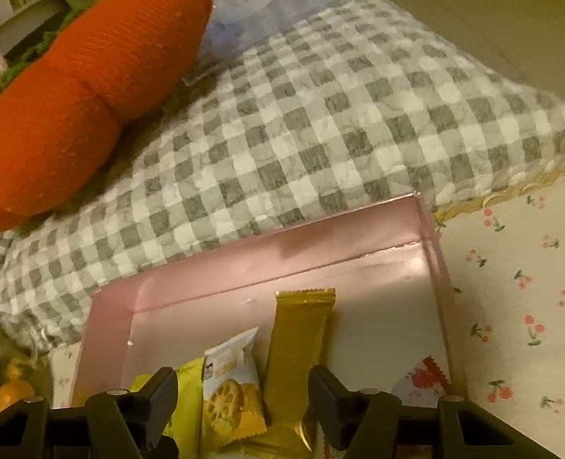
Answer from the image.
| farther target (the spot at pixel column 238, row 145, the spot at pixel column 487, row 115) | the spot at pixel column 238, row 145 |
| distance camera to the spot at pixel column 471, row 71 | 24 cm |
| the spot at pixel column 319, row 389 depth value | 11 cm |
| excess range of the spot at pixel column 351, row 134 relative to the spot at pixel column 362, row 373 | 4 cm |
